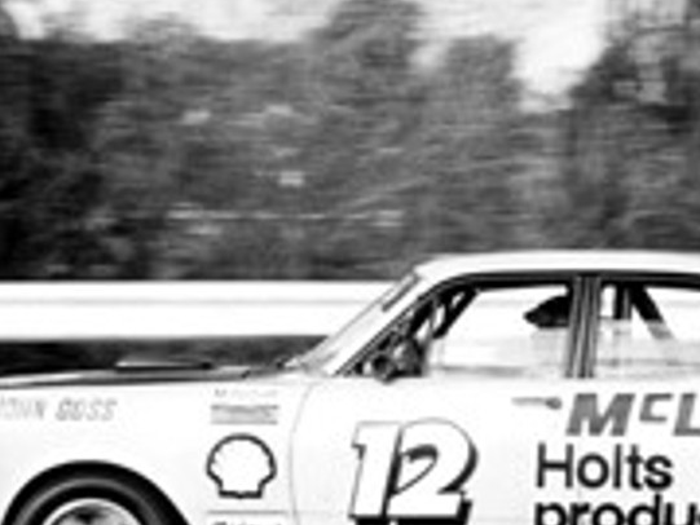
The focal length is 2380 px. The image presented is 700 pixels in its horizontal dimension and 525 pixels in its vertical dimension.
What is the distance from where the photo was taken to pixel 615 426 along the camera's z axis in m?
7.84

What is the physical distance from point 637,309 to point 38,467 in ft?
6.93

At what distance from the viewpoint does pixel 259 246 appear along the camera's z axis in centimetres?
1404

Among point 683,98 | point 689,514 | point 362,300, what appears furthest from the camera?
point 683,98

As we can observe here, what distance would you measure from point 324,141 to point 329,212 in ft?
1.56

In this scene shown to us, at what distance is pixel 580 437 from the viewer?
784 cm

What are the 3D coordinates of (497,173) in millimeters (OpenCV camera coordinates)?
(871, -524, 14042)

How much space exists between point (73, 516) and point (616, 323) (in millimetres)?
1983

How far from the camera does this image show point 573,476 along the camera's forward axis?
7832mm

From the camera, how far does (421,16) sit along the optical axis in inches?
566

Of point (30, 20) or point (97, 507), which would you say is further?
point (30, 20)

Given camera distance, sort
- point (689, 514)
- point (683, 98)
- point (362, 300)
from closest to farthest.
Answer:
point (689, 514) < point (362, 300) < point (683, 98)

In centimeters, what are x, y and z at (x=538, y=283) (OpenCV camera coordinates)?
(65, 7, 812)

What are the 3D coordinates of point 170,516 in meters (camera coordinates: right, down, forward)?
(-0.61, 0.87, 8.16)

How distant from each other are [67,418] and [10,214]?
6.03 m

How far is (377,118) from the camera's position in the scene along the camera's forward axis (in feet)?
46.9

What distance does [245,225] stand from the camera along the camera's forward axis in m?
14.1

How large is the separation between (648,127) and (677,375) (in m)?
5.86

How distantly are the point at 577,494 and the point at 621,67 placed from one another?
6278 mm

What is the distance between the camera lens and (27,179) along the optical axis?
46.4 ft

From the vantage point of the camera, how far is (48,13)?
47.1 feet

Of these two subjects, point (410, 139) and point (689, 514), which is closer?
point (689, 514)

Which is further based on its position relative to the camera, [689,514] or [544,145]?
[544,145]
